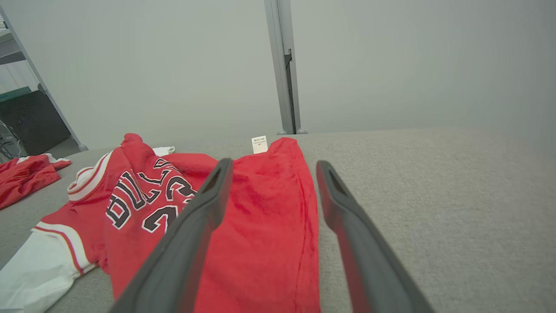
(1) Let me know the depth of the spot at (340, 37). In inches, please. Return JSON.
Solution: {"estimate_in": 22.7}
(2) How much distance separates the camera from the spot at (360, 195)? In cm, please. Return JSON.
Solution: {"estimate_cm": 25.4}
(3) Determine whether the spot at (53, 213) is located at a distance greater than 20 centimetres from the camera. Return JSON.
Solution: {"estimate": true}
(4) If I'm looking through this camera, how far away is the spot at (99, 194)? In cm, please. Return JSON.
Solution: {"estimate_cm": 30.7}
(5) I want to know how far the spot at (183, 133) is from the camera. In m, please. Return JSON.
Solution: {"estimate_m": 0.842}
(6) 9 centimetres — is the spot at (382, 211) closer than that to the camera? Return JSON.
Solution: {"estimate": false}
